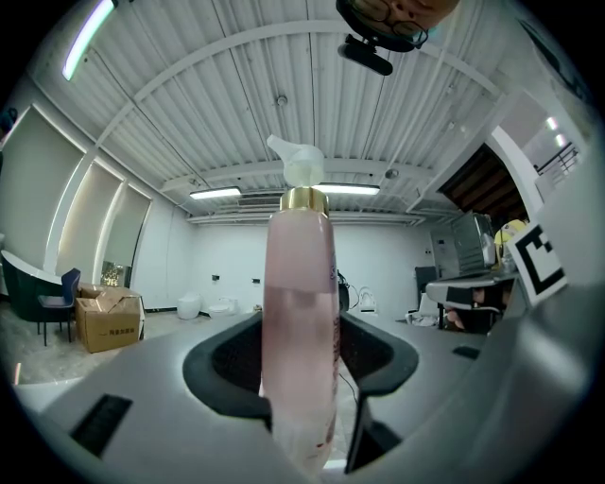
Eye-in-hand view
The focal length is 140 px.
the point at column 403, row 144 z distance from camera: 1.40 m
closer to camera (the point at column 255, row 208 vs the point at column 369, row 189): the point at column 369, row 189
dist the point at column 403, row 144 to the point at column 196, row 152: 3.15 m
est. distance the point at column 337, row 122 to the point at column 277, row 119: 0.75 m
depth reading for the point at column 196, row 152: 1.88 m
closer to camera (the point at column 224, row 259 vs the point at column 337, row 122): the point at column 337, row 122
